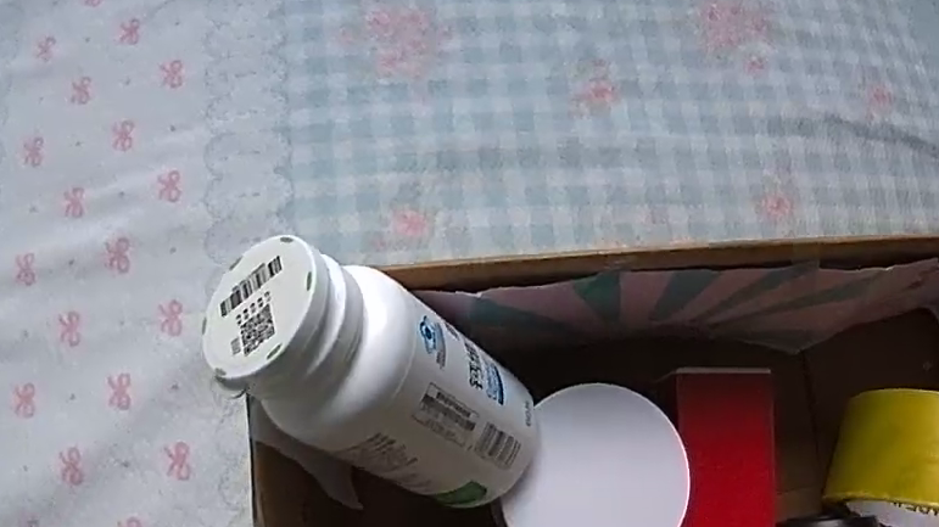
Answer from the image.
- So if the white lid at pixel column 596, row 506 were to go to where the white bottle at pixel column 339, row 353 is, what's that move in the camera's left/right, up/down and forward/back? Give it in centimetres. Positive means left and down and forward. Answer in JSON.
- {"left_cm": 8.0, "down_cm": -5.3, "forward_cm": -6.4}
- Would the white bottle be narrow enough for fingers opened to 2.1 cm? Answer in JSON.
- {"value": false}
